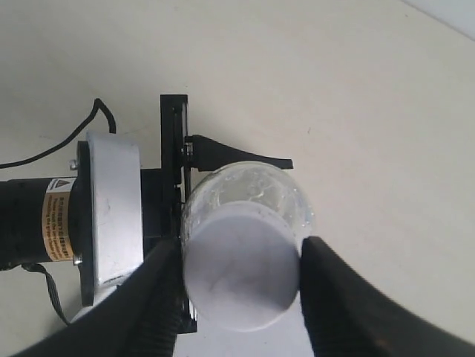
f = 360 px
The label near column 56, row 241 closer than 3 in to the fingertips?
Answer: No
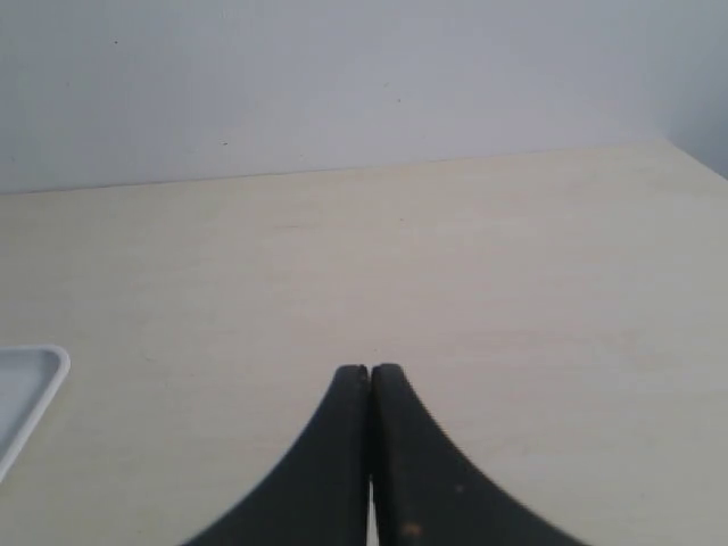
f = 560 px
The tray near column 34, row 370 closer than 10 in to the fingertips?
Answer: No
